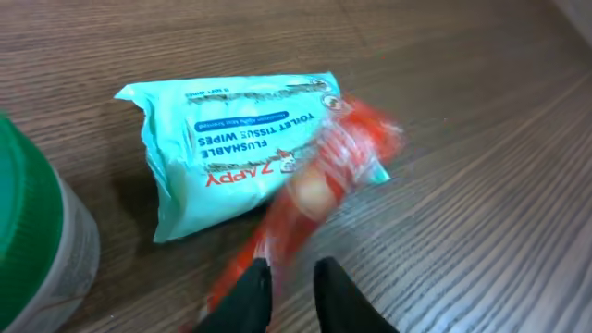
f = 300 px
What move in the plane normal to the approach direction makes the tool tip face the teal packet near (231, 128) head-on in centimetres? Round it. 3 cm to the left, 2 cm up
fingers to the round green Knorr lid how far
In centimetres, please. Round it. 7 cm
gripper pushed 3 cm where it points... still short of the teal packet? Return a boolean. true
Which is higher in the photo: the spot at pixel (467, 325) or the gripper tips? the gripper tips
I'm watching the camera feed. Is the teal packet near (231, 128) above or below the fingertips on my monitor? above
